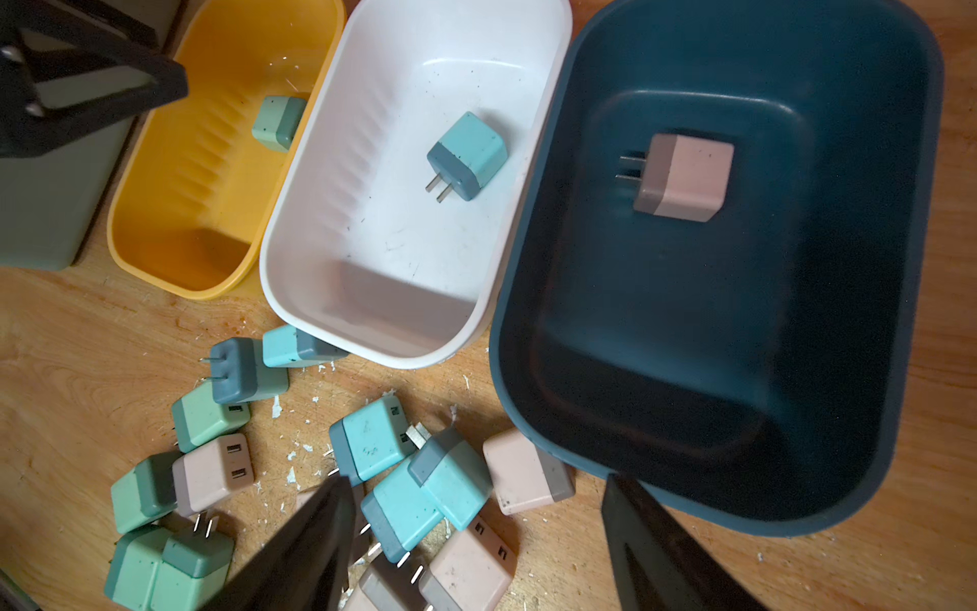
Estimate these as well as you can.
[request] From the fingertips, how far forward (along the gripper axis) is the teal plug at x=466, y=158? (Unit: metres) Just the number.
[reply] 0.197
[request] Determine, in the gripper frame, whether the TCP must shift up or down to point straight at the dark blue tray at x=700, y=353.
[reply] down
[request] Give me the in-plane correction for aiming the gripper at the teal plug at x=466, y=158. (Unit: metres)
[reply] left: 0.011, then up: 0.062
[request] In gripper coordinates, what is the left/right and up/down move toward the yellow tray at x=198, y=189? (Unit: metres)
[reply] left: 0.271, then up: 0.028
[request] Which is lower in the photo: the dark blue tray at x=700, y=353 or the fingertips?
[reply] the fingertips
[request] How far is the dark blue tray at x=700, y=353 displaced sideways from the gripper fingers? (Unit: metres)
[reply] right: 0.134
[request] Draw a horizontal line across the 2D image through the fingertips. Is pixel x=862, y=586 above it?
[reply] no
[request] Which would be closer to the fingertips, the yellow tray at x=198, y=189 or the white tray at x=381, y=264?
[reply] white tray
